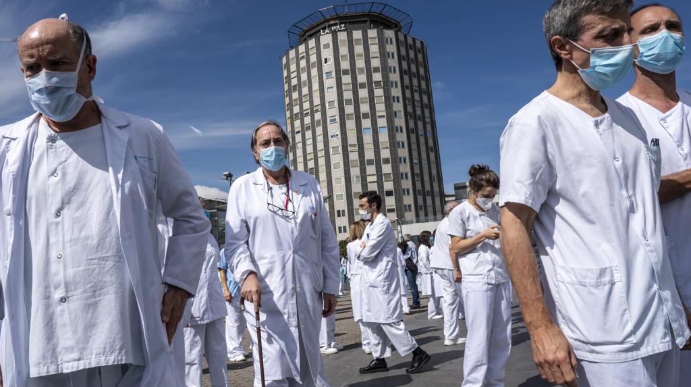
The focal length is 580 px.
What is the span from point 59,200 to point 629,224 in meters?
2.24

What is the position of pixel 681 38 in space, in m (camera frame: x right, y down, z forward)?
(1.77, -0.81, 2.97)

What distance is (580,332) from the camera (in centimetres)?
211

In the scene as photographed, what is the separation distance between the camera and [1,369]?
2299 millimetres

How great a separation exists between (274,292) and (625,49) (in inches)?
121

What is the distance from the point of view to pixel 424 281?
17.1 m

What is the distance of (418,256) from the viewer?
63.2ft

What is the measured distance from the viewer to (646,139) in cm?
247

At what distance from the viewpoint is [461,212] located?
661 centimetres

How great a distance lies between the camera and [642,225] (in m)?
2.16

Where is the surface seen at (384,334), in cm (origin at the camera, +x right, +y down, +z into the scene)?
(57, 202, 838)

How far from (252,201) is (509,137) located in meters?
2.89

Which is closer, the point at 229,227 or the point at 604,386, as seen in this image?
the point at 604,386

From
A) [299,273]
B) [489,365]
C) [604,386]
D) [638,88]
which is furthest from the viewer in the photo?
[489,365]

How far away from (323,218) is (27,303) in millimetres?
2979

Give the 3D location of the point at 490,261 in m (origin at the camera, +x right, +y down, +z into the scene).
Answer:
(1.58, 0.74, 6.31)

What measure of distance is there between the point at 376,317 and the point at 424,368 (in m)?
0.97

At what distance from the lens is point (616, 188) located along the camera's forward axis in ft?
7.15

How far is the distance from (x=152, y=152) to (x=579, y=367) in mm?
2000

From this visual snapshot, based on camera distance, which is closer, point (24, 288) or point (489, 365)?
point (24, 288)

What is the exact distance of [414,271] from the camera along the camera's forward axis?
18.8 metres

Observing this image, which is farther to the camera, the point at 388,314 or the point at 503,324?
the point at 388,314

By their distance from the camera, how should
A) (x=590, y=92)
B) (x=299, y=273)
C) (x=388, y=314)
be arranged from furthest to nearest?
(x=388, y=314) → (x=299, y=273) → (x=590, y=92)
